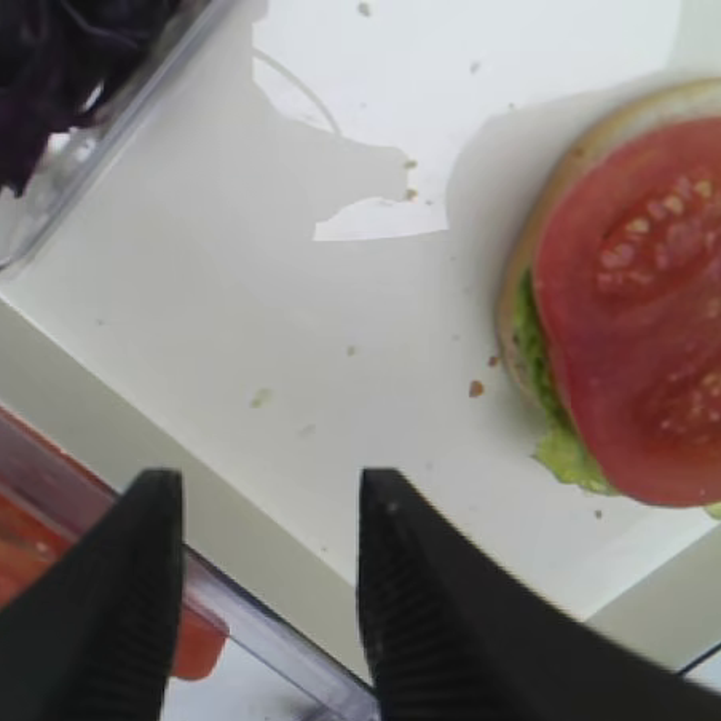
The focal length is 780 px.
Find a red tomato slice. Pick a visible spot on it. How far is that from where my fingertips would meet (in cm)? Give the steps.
Where the fingertips would meet: at (273, 525), depth ≈ 12.1 cm
Red tomato slice: at (656, 254), depth ≈ 15.8 cm
Ahead = object depth - fingertip depth = 15.8 - 12.1 = 3.7 cm
Right of the fingertips ≈ 7.7 cm
Down from the fingertips ≈ -4.6 cm
Straight-line distance = √(ahead² + right² + down²) = √(3.7² + 7.7² + (-4.6)²) = 9.7 cm
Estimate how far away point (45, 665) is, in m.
0.067
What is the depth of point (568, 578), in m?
0.232
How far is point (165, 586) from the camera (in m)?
0.104
